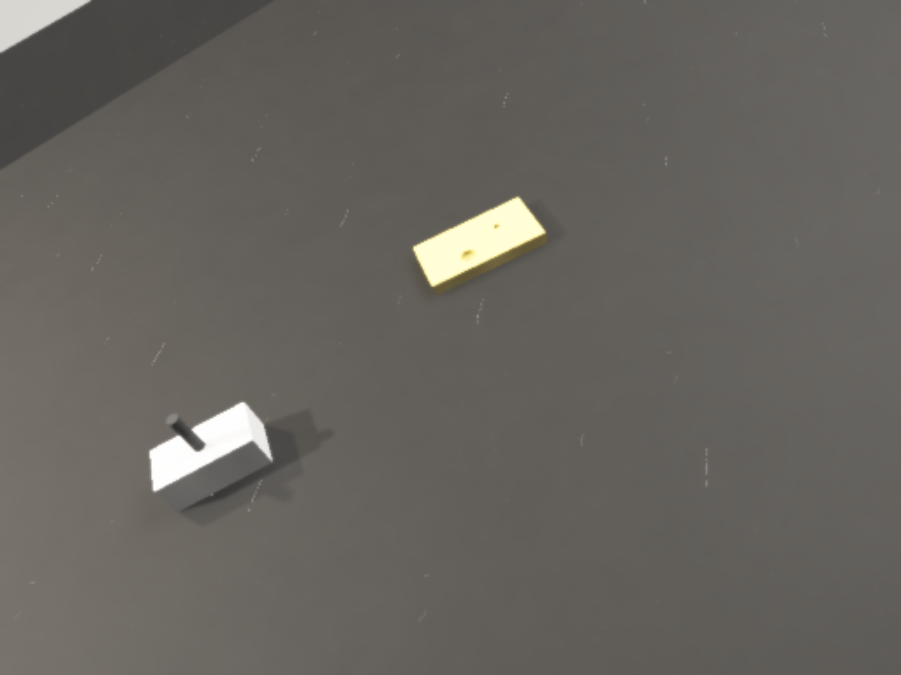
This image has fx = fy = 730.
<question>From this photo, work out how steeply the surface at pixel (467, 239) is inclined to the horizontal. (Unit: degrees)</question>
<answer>0 degrees</answer>
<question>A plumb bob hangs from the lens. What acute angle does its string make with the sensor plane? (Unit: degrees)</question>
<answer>44 degrees</answer>
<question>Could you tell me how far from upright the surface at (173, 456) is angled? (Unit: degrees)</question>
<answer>90 degrees</answer>
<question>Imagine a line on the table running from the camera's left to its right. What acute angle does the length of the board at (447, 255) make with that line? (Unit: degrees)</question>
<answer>19 degrees</answer>
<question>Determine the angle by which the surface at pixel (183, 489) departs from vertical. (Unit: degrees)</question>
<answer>0 degrees</answer>
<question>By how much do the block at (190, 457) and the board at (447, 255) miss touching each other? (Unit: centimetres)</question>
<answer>14.3 cm</answer>
